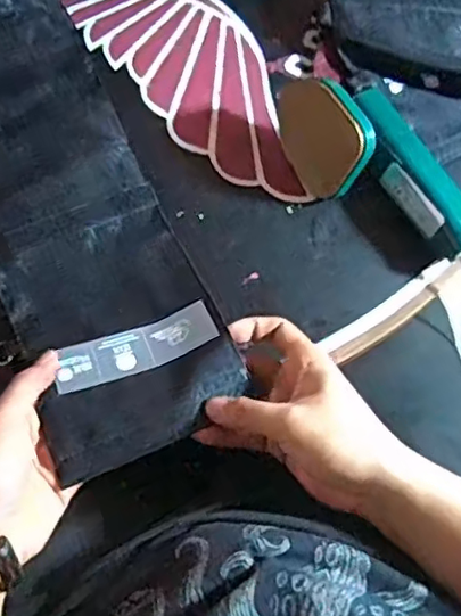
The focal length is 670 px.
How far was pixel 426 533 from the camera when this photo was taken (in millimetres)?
392

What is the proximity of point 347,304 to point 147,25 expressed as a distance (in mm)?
335

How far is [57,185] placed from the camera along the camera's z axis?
534mm

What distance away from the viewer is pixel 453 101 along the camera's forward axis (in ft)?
1.979

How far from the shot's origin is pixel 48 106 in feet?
1.850

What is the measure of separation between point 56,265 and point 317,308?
0.667 feet

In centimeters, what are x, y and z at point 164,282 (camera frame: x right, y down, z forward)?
(-5.0, -1.9, 50.5)

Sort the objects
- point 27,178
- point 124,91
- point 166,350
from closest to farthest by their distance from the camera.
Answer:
point 166,350 < point 27,178 < point 124,91

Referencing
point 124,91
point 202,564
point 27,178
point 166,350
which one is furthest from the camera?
point 124,91

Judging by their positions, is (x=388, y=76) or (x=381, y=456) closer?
(x=381, y=456)

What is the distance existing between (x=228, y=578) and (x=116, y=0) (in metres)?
0.535

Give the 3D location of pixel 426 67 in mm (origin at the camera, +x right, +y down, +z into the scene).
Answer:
(178, -219, 612)

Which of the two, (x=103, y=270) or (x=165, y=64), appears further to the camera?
(x=165, y=64)

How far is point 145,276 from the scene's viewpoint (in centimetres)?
50.8

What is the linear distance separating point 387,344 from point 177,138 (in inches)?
9.83

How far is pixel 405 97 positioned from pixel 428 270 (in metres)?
0.173

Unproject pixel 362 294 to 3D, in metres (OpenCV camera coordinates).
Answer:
(0.103, -0.011, 0.531)

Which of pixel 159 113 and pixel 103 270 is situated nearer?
pixel 103 270

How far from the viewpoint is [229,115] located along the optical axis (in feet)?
1.956

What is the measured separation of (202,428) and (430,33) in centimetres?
41.9

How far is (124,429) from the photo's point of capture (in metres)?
0.444

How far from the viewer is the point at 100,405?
44.9 centimetres

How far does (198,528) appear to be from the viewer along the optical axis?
1.336 feet
